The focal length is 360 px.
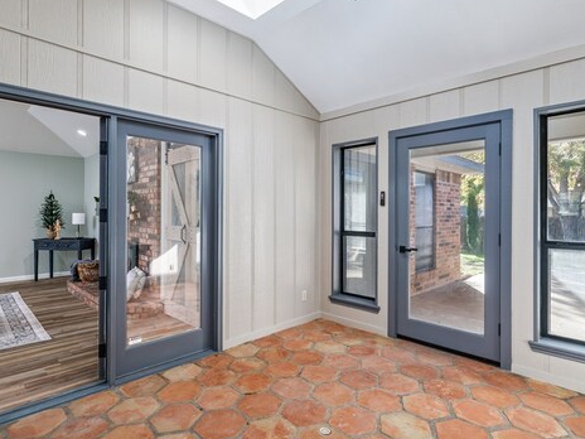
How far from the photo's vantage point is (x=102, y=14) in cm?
268

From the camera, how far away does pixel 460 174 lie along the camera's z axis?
11.1 ft

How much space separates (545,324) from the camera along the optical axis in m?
2.96

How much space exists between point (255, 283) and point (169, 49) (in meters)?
2.33

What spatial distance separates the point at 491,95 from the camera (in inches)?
122

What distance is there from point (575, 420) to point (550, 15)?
9.01 feet

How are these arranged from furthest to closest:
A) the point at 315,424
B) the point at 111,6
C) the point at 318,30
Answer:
the point at 318,30 > the point at 111,6 > the point at 315,424

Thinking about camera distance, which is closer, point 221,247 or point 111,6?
point 111,6

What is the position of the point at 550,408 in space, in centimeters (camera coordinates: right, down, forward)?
(175, 128, 248)

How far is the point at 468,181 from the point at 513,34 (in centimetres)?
121

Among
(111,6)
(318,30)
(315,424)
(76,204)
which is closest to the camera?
(315,424)

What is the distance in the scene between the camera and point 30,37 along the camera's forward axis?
237cm

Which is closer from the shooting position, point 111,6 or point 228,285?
point 111,6

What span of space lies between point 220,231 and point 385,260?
69.4 inches

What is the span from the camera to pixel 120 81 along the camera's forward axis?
2794 mm

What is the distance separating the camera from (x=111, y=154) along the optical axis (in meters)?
2.80

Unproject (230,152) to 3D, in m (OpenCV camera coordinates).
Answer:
(-0.61, -0.66, 3.53)

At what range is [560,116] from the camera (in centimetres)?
284

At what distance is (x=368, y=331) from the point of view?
4025 millimetres

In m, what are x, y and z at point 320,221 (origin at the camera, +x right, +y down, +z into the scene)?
(0.35, 0.02, 4.47)

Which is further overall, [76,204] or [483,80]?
[76,204]

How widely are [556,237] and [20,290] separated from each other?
757cm

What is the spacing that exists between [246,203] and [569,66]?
2915 millimetres
